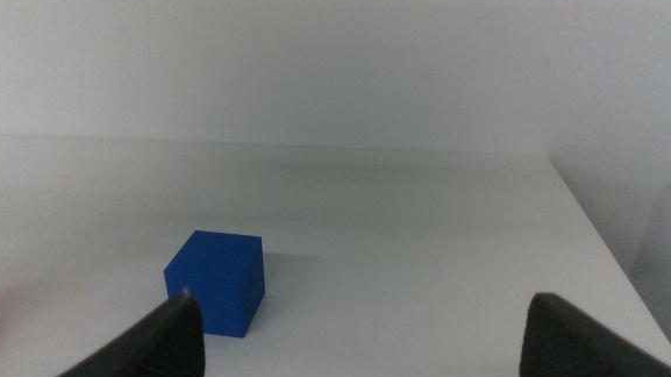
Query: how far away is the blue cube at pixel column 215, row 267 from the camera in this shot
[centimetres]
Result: 34.6 cm
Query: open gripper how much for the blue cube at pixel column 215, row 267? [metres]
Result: 0.072 m
